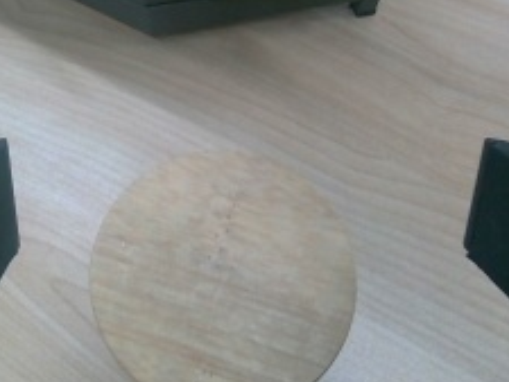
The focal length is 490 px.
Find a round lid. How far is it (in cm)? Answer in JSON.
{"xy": [225, 272], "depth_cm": 11.7}
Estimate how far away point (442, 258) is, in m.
0.20
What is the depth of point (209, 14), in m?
0.25
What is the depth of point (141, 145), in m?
0.23
